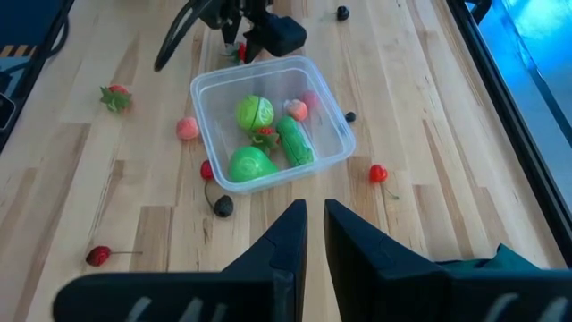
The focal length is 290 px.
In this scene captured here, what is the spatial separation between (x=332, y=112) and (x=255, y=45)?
149mm

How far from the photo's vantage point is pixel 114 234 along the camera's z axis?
0.336 meters

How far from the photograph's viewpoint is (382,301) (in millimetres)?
55

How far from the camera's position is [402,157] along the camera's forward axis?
42.3 cm

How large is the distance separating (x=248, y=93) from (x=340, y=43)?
214 millimetres

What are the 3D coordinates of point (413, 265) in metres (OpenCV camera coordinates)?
(0.026, 0.021, 0.060)

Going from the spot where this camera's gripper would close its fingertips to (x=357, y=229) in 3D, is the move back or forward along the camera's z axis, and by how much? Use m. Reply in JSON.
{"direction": "back", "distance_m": 0.030}

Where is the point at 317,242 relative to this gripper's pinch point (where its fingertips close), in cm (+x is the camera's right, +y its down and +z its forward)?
(2.5, 8.0, 24.7)

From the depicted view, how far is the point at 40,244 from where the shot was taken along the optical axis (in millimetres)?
323

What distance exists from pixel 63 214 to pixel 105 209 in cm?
4.7

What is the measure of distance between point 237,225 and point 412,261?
31.1 centimetres

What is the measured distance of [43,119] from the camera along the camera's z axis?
392 millimetres

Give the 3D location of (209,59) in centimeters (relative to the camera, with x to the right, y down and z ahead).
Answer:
(-12.7, -16.5, 46.6)

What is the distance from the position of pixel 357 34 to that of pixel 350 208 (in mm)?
337

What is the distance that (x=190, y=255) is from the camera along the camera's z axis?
334 millimetres

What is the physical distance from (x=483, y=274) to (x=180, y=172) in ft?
1.244

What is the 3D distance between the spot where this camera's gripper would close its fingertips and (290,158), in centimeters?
27.7

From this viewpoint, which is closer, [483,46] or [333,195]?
[333,195]

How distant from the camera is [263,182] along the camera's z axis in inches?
13.11

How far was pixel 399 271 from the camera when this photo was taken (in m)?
0.058

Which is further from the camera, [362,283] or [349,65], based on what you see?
[349,65]

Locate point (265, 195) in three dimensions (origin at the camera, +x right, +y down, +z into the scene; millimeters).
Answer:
(-29, 43, 376)

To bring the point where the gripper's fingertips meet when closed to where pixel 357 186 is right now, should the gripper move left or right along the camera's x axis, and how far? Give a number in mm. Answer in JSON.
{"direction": "right", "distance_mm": 82}

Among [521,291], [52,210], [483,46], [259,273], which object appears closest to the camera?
[521,291]

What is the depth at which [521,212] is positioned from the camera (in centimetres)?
40.3

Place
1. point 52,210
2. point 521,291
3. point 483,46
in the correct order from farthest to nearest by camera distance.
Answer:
point 483,46
point 52,210
point 521,291

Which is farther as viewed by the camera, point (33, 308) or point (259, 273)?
point (33, 308)
